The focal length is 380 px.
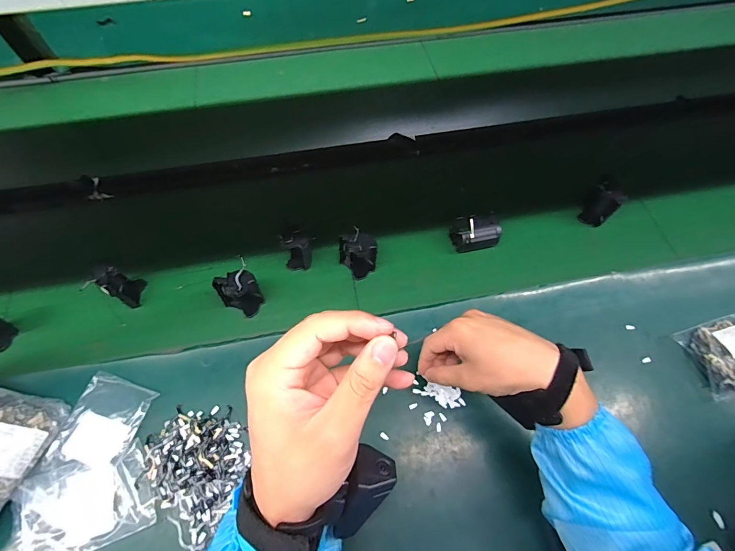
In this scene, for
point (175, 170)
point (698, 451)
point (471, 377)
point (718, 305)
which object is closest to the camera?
point (471, 377)

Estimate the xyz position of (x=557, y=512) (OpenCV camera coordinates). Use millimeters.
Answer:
(177, 221, 354)

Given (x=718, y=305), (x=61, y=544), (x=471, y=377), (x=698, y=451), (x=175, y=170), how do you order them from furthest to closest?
1. (x=175, y=170)
2. (x=718, y=305)
3. (x=698, y=451)
4. (x=61, y=544)
5. (x=471, y=377)

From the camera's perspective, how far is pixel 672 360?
0.503 m

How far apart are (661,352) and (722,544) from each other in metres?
0.211

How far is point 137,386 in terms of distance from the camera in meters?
0.485

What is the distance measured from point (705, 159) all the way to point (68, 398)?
155.8 centimetres

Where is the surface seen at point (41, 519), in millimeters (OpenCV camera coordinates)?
(-360, 269, 421)

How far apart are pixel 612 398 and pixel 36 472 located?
69.8 cm

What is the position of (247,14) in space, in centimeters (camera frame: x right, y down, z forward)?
(-29.0, -63.3, 92.3)

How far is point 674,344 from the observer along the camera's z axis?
508 mm

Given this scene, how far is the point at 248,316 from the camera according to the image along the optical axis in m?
0.542

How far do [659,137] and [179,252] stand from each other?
4.443ft

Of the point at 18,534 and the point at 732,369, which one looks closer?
the point at 18,534

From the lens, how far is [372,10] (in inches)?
35.75

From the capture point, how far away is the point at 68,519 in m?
0.426

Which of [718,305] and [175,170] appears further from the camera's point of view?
[175,170]

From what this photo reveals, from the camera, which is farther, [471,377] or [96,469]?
[96,469]

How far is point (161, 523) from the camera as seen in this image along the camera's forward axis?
16.50 inches

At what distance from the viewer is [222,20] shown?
3.063 ft

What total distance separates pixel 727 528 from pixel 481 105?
0.745 meters

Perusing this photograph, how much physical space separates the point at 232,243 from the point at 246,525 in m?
0.564

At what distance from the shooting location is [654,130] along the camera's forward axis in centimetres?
114.8
